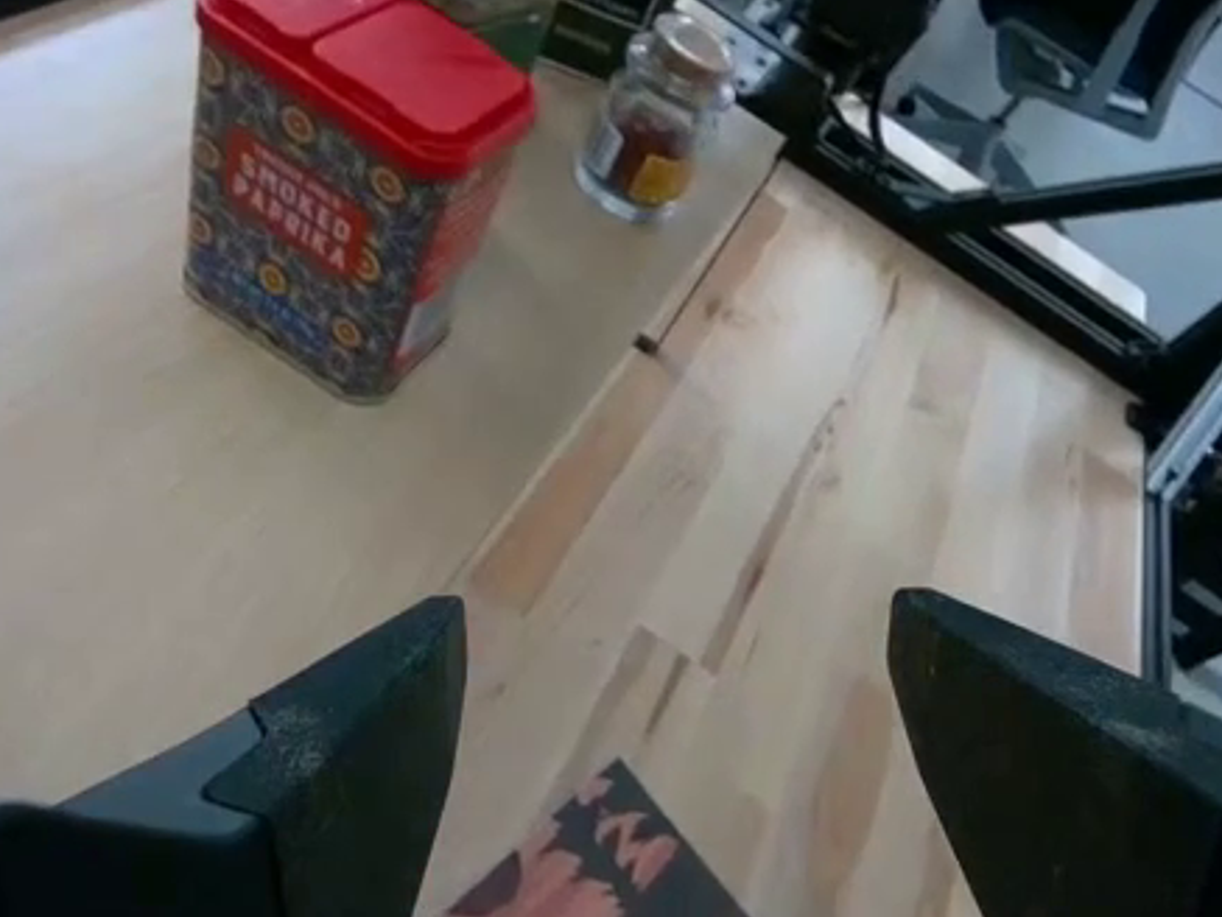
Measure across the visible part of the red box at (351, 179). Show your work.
Real size: about 7.1 cm
Opposite edges: (191, 171), (503, 187)
Size in pixels = sqrt((503 - 191)^2 + (187 - 171)^2) = 312 px
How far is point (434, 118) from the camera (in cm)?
17.9
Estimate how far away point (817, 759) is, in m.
0.405
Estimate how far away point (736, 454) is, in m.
0.499
